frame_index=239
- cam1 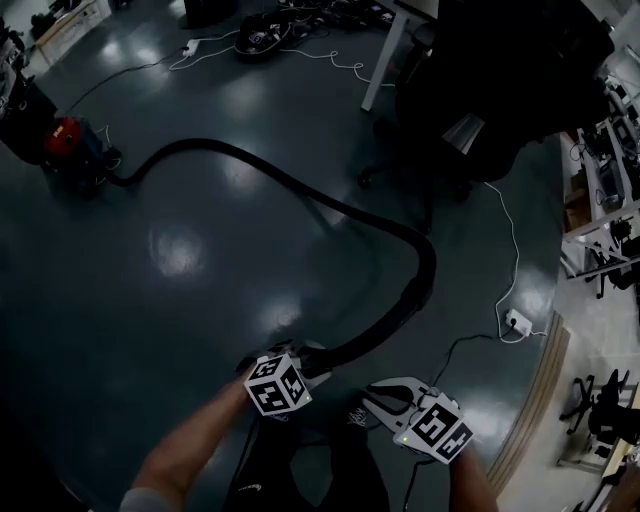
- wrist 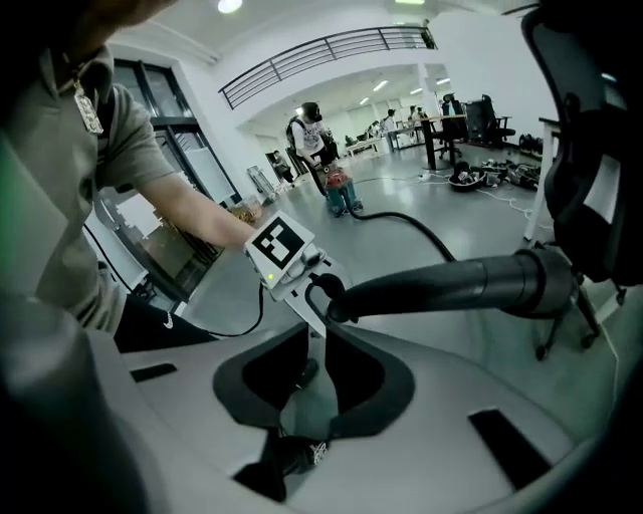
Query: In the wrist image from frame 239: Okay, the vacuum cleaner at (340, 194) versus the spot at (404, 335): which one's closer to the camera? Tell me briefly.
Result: The spot at (404, 335).
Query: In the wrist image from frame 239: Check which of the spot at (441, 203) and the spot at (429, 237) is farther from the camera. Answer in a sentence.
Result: That's the spot at (441, 203).
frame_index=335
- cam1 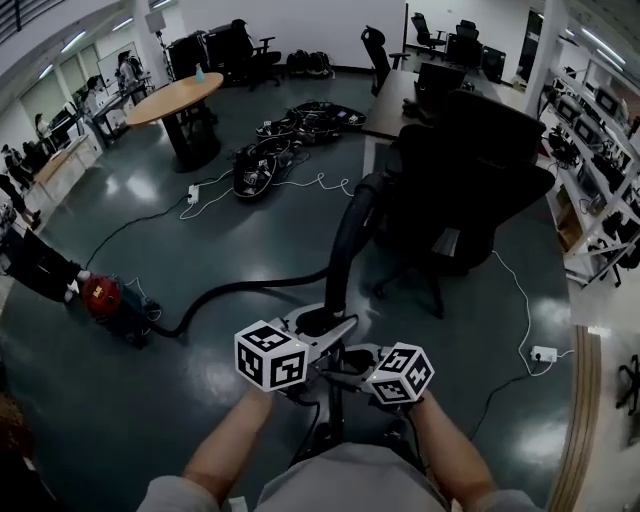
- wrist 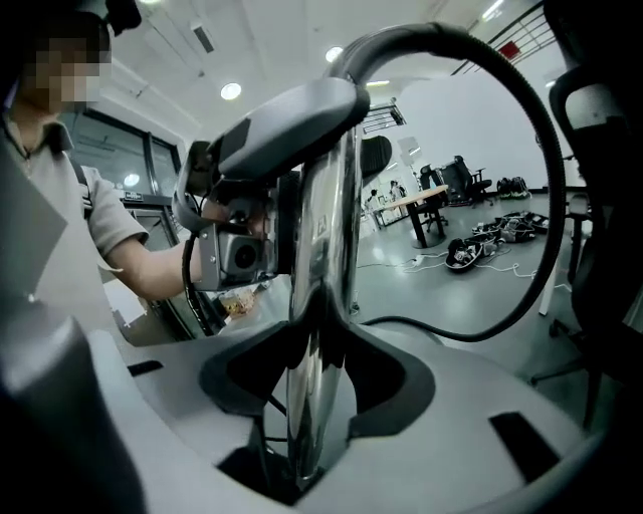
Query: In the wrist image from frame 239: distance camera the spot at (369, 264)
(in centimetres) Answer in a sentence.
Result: Its depth is about 101.6 cm.
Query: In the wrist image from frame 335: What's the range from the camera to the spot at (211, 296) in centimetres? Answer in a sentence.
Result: The camera is 261.9 cm from the spot at (211, 296).
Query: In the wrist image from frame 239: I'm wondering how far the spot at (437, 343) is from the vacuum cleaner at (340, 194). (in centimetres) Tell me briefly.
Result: Roughly 150.7 cm in a straight line.
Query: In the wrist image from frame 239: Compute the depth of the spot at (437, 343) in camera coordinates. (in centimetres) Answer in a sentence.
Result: The camera is 49.5 cm from the spot at (437, 343).
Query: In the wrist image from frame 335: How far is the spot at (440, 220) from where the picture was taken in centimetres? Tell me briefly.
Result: Around 194.2 cm.
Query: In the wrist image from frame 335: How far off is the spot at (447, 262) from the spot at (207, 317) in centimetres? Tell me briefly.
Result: Best guess: 362.3 cm.
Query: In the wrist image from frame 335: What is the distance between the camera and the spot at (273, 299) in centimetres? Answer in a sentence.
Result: The depth is 288.1 cm.
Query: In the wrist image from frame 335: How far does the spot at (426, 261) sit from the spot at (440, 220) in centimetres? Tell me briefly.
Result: Estimated: 85.0 cm.
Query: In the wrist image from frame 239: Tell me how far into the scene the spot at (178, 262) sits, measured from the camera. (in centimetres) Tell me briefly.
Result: 170.4 cm.
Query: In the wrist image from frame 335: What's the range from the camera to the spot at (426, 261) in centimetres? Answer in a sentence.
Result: I'd say 166.2 cm.
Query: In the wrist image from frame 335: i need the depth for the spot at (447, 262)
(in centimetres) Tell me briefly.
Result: About 129.4 cm.
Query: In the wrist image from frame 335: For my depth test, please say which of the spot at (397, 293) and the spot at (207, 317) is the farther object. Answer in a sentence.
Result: That would be the spot at (207, 317).
